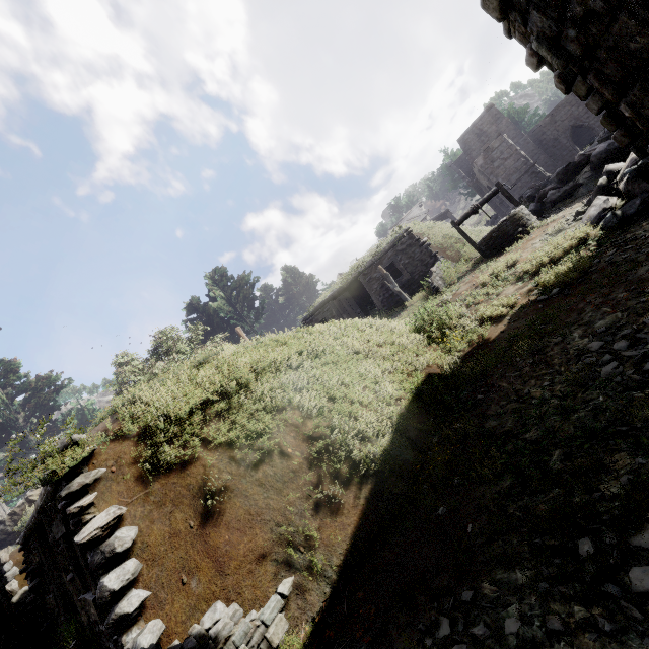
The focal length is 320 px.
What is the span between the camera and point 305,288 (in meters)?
57.5

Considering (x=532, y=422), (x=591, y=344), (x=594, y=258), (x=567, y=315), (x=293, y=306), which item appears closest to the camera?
(x=532, y=422)

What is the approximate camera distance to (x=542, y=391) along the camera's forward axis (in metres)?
4.14

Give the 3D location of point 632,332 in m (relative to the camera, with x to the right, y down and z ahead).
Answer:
(3.76, 0.09, 3.96)

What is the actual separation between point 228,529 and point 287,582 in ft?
2.76

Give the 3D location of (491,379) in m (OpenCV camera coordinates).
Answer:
(2.63, 0.87, 5.12)

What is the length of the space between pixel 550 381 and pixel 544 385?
0.34ft

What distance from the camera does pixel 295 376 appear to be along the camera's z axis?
18.0ft

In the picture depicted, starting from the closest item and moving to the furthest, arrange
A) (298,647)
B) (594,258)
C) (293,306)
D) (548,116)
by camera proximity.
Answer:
1. (298,647)
2. (594,258)
3. (548,116)
4. (293,306)

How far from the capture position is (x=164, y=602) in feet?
10.3

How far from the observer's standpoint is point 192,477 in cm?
394

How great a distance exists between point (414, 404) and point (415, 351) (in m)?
2.16

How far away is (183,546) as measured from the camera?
11.4ft

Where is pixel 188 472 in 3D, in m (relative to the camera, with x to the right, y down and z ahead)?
(-1.67, 1.81, 3.97)

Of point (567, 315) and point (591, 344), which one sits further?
point (567, 315)

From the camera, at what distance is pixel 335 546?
3729 millimetres

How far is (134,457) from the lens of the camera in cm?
389

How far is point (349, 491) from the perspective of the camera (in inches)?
163

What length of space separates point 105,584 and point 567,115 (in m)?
41.8

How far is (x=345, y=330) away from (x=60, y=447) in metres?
5.58

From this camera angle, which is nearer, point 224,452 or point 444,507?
point 444,507

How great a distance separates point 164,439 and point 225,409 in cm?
87

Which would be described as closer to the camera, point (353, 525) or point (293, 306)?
point (353, 525)
